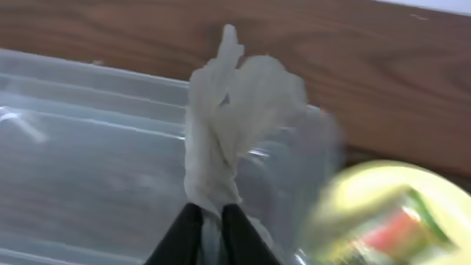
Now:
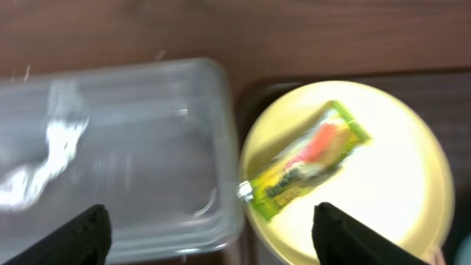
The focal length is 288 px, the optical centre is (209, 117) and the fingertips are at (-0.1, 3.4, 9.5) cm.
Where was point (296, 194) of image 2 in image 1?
out of view
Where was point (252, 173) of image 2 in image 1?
[315, 243]
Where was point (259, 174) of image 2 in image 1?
[323, 247]
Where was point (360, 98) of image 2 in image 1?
[445, 198]
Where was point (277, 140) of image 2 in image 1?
[347, 214]
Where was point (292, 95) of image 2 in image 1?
[375, 170]
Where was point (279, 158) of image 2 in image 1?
[348, 236]
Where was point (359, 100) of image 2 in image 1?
[442, 199]
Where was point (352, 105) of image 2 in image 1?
[433, 202]
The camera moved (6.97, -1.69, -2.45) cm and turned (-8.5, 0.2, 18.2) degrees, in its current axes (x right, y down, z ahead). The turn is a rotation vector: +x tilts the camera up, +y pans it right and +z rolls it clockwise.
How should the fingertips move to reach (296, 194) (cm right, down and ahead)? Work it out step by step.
Same point in image 1: out of view, so can't triangulate
Estimated depth ≈ 26.8 cm
Right of the camera = (x - centre x) · depth / focal length = (296 - 209) · 26.8 / 288 = 8.1 cm
Down from the camera = (y - centre y) · depth / focal length = (194 - 117) · 26.8 / 288 = 7.2 cm
Offset = (right, down, depth) - fingertips = (8.1, 7.2, 26.8) - (-0.1, 3.4, 9.5) = (8.2, 3.8, 17.3) cm
Between the fingers? no
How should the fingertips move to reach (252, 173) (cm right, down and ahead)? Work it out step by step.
Same point in image 1: (315, 243)
Lens distortion: small
Without the rotation = (315, 243) rotated by (8.5, -0.2, -18.2) degrees = (335, 159)
Disparity in x = 335 - 252 = 83 px
Pixels from centre = 335 - 209 = 126 px
Depth = (focal length · move right - pixels from centre · move ahead) / disparity = (288 · 6.97 - 126 · (-2.45)) / 83 = (2007.36 - (-308.7)) / 83 = 2316.06 / 83 = 27.9 cm
Right of the camera = (x - centre x) · depth / focal length = (252 - 209) · 27.9 / 288 = 4.2 cm
Down from the camera = (y - centre y) · depth / focal length = (173 - 117) · 27.9 / 288 = 5.4 cm
Offset = (right, down, depth) - fingertips = (4.2, 5.4, 27.9) - (-0.1, 3.4, 9.5) = (4.3, 2.0, 18.4) cm
Between the fingers? no
